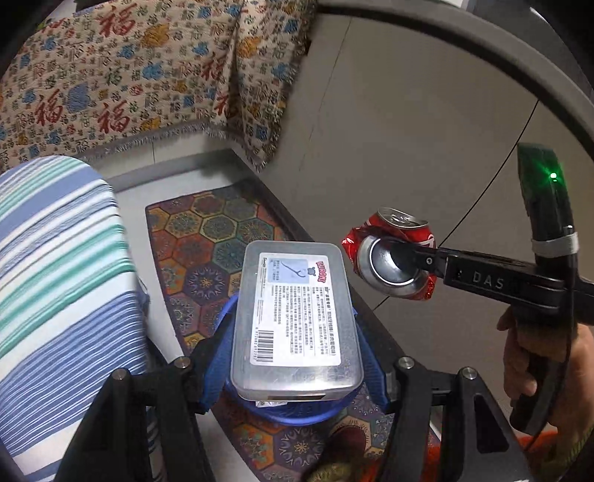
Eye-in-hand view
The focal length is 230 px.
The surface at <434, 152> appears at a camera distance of thirty-three centimetres.
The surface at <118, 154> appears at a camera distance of sixty-two centimetres.
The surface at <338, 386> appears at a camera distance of eight centimetres.
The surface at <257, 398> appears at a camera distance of eight centimetres.
